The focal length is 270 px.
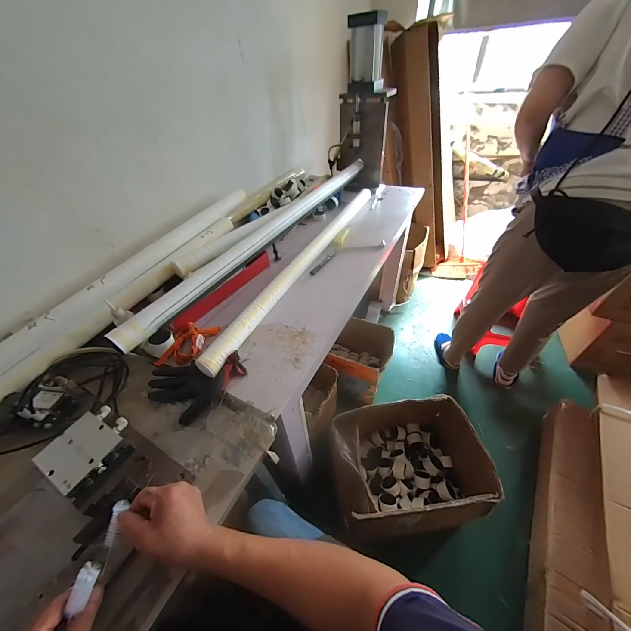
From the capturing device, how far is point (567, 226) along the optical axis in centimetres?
66.3

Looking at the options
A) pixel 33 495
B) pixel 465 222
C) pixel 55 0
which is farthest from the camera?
pixel 465 222

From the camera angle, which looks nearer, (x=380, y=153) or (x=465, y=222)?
(x=380, y=153)

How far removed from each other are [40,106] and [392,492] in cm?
134.8

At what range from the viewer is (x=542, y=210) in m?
0.691

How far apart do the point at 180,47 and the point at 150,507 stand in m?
1.113

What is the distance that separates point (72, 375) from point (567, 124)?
4.327 feet

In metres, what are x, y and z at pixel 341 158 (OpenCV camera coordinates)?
(0.128, -0.784, 1.338)

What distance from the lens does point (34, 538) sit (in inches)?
15.87

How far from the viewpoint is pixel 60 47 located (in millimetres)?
555

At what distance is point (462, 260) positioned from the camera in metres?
2.065

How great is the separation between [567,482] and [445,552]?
1.529 ft

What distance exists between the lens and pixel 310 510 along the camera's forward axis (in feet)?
2.840

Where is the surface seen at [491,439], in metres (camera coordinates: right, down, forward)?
(0.775, 0.548, 1.181)

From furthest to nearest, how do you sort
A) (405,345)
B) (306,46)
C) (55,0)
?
(405,345), (306,46), (55,0)

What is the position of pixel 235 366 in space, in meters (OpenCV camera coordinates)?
(-0.171, 0.109, 0.574)

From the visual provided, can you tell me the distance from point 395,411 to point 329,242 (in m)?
0.736

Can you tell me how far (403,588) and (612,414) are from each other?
1099 millimetres

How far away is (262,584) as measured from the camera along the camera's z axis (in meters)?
0.327

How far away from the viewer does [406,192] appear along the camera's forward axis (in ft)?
4.300

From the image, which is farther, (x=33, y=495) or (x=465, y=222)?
(x=465, y=222)

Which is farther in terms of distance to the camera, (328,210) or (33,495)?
(328,210)

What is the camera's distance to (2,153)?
52.0 cm
